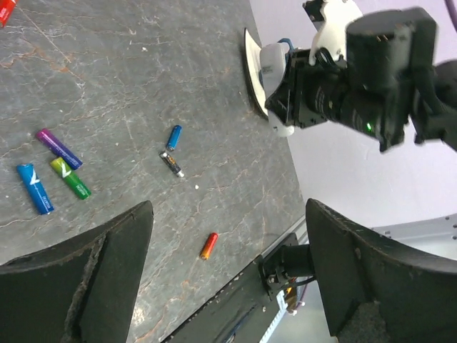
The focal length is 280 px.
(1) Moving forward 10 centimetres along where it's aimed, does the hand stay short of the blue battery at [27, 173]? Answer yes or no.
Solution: no
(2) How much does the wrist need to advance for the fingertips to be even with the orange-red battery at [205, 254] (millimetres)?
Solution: 79 millimetres
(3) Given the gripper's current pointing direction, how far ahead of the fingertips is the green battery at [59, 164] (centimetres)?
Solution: 7.9 centimetres
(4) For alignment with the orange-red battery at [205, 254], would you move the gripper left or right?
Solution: left
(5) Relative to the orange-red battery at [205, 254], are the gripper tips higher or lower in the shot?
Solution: higher
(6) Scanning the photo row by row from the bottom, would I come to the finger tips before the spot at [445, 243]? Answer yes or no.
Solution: no
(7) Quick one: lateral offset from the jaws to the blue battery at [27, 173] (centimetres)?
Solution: left 15.9 centimetres
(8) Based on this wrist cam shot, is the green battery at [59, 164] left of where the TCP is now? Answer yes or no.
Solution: yes
